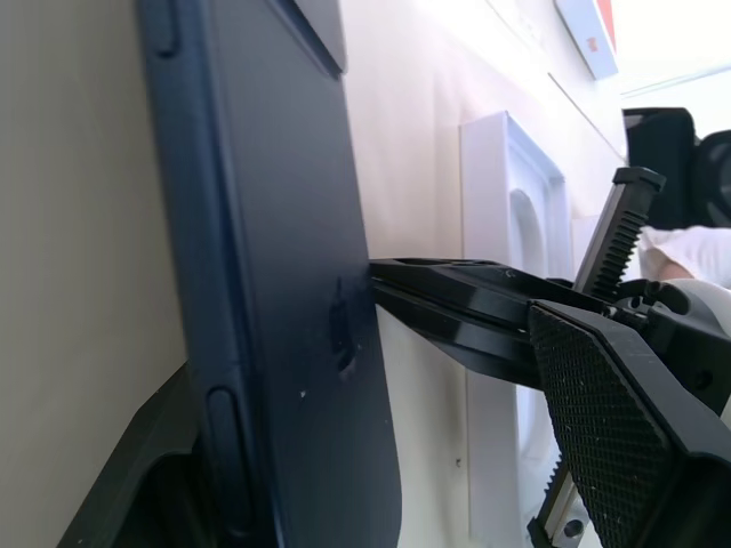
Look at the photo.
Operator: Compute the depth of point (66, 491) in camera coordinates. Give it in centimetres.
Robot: Its depth is about 6.7 centimetres.
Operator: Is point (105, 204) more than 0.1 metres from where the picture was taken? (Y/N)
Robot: N
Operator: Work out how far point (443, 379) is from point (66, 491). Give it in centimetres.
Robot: Somewhere around 12.7 centimetres.
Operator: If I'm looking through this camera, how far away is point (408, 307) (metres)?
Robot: The depth is 0.124 metres.
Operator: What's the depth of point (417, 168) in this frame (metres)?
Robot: Roughly 0.167 metres.
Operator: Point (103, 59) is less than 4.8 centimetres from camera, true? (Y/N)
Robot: N
